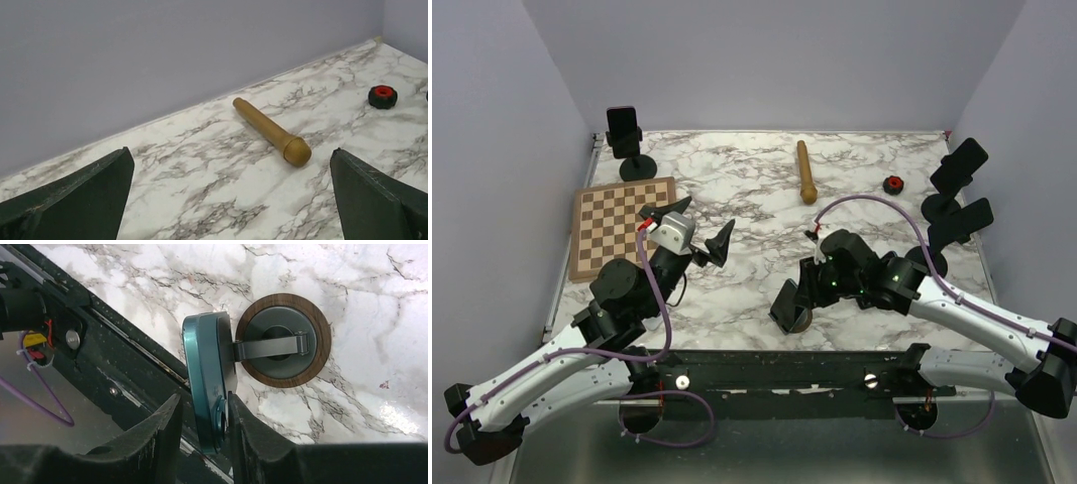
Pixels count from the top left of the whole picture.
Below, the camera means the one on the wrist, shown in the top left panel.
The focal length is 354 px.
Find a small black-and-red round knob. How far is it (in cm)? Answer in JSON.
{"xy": [383, 95], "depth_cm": 73.1}
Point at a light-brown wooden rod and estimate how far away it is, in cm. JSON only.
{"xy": [270, 131], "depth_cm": 67.1}
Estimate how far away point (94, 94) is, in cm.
69.6
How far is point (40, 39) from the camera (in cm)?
60.0
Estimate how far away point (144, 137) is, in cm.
73.8
